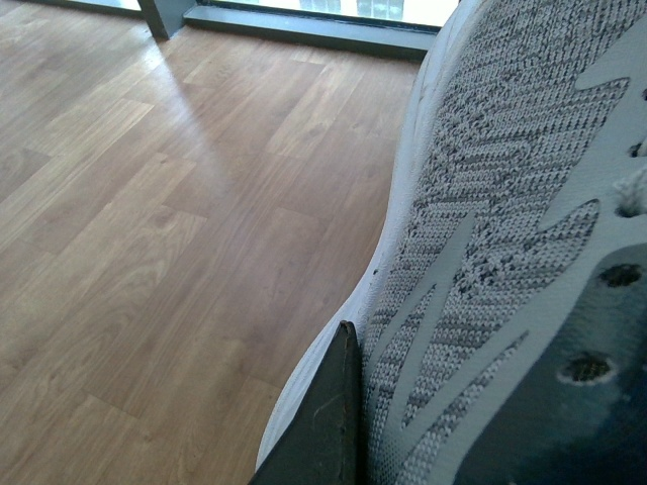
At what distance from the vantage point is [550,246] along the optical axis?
0.067 m

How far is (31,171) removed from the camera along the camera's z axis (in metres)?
0.919

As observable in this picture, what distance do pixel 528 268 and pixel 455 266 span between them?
15mm

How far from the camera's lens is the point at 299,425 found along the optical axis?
0.217 feet

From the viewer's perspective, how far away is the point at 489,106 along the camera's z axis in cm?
10.2

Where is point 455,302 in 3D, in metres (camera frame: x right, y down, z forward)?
(0.024, 0.010, 0.073)

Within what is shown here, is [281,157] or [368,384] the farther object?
[281,157]

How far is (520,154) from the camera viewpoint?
0.281 ft

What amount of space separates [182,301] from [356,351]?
0.631m

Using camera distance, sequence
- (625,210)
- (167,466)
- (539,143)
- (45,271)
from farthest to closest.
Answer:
1. (45,271)
2. (167,466)
3. (539,143)
4. (625,210)

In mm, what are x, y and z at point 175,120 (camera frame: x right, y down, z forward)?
(-355, -307, 972)

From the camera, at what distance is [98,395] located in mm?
584

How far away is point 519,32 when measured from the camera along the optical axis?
106 millimetres

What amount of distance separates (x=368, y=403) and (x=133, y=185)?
0.893 meters

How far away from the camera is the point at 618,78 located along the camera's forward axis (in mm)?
77

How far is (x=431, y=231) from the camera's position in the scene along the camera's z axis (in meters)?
0.092

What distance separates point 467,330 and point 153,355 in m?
0.633

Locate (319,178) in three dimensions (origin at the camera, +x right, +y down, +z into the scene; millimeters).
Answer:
(-5, -137, 802)

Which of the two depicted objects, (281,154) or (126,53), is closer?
(281,154)

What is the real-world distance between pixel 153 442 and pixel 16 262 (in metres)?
0.479

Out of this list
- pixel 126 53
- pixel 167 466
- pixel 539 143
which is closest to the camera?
pixel 539 143

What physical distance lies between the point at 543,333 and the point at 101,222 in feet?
2.899

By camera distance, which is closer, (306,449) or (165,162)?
(306,449)
